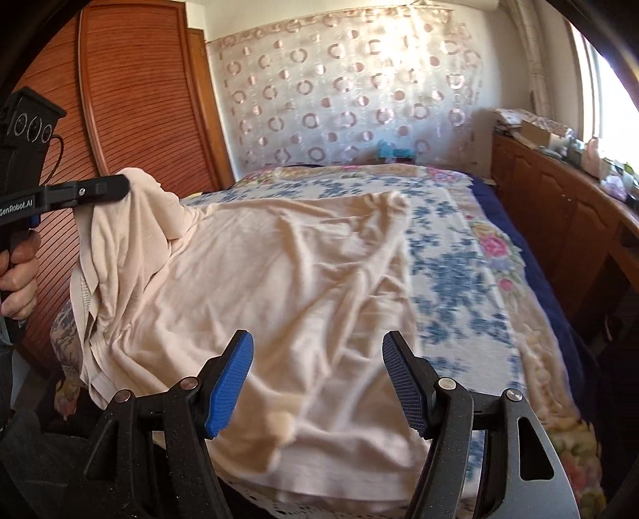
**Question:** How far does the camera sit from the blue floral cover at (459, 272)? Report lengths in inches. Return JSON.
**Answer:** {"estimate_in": 9.2}

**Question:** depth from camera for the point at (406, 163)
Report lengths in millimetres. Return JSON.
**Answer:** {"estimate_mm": 1686}

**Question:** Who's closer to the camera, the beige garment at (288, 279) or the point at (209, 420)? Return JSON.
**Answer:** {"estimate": "point at (209, 420)"}

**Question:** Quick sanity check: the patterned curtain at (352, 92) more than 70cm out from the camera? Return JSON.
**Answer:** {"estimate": true}

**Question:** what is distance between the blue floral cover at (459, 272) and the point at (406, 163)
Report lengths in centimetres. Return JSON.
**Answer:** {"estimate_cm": 175.9}

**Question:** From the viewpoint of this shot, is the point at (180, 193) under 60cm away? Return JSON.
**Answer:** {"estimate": false}

